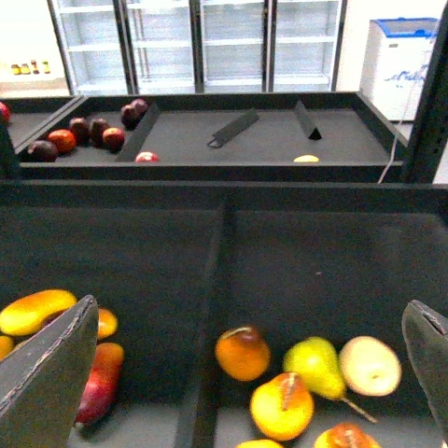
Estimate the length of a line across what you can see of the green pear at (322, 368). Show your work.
Actual size ≈ 8.5 cm
Edges: (294, 346), (345, 387)
Size in the image = √((345 - 294)² + (387 - 346)²) = 65 px
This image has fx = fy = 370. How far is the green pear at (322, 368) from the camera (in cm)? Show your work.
Depth = focal length · actual size / size in the image = 370 · 8.5 / 65 = 48.4 cm
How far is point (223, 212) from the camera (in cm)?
83.3
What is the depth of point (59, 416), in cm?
8.0
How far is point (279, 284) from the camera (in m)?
0.706
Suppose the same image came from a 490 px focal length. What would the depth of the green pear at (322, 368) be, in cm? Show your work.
Depth = focal length · actual size / size in the image = 490 · 8.5 / 65 = 64.1 cm
